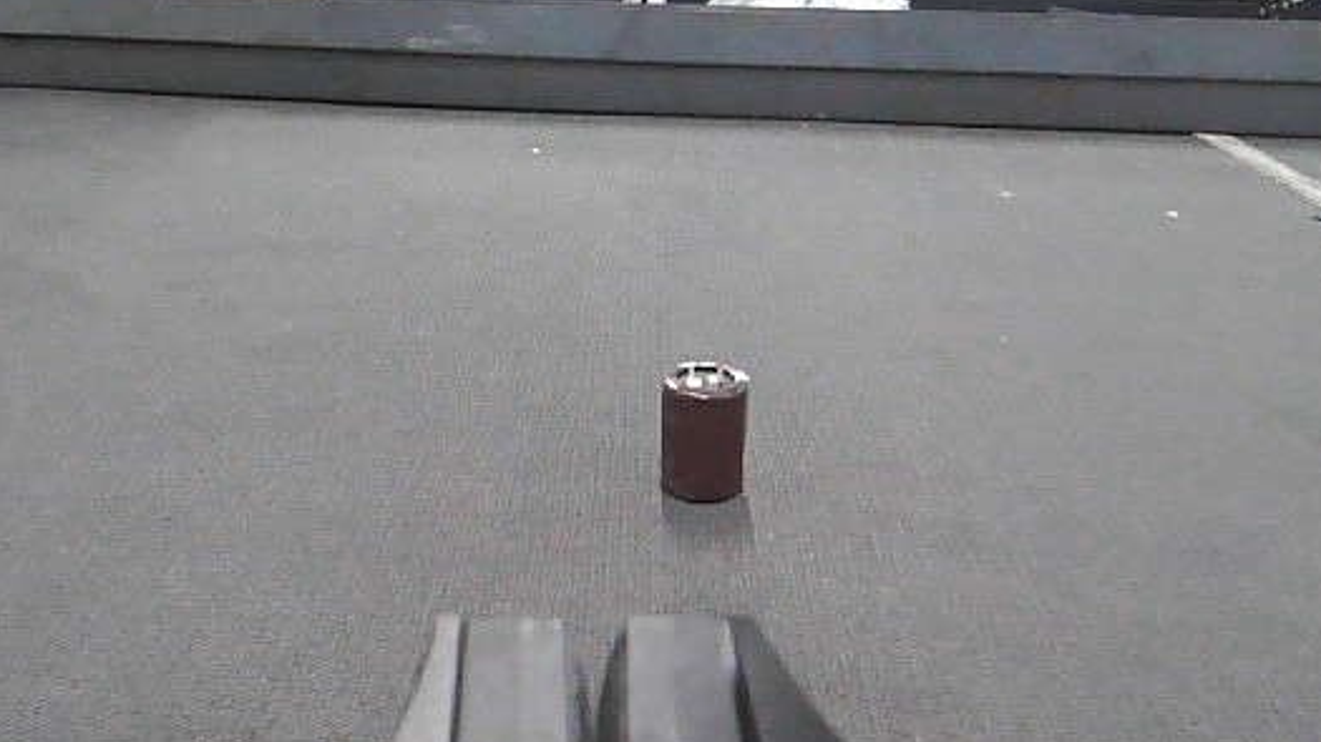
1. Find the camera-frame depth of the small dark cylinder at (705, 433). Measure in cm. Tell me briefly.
Close to 41.7 centimetres.
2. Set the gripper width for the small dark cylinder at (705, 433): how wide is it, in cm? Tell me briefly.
Somewhere near 2.8 centimetres.
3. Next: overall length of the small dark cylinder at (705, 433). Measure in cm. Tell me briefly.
Approximately 4.8 centimetres.
